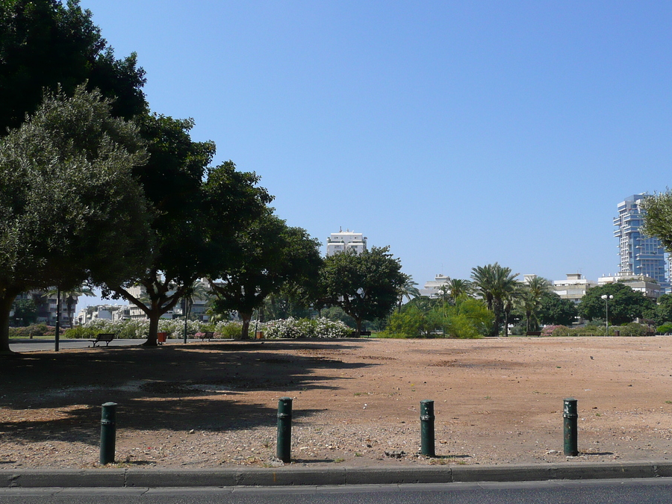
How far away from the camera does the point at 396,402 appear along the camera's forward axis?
538 inches

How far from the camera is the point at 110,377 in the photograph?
1892 centimetres

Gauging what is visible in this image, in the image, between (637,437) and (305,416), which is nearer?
(637,437)

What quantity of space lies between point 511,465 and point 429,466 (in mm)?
1007

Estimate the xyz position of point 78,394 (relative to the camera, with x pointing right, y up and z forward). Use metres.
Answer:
(-5.96, -3.31, 14.88)

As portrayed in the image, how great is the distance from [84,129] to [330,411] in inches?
285

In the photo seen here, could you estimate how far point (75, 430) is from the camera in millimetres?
10085

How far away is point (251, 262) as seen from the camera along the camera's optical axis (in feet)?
129

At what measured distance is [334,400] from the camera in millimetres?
13979

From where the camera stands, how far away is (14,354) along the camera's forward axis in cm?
2657

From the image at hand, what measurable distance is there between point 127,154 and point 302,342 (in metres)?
35.6

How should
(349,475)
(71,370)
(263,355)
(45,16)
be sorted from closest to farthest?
(349,475)
(45,16)
(71,370)
(263,355)

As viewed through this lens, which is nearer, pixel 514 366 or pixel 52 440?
pixel 52 440

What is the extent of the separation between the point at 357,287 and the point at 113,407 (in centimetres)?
5840

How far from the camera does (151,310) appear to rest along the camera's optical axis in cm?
3907

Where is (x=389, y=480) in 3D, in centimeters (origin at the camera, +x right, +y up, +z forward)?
(63, -269, 735)

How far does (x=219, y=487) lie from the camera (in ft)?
23.8

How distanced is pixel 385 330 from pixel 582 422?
170 ft

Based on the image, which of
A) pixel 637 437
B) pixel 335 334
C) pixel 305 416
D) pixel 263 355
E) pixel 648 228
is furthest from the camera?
pixel 335 334

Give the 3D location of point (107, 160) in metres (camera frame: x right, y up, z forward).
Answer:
(-4.00, 1.61, 11.26)

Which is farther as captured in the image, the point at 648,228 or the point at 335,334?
the point at 335,334

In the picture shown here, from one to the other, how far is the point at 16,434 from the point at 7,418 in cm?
177

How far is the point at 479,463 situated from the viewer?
25.4 feet
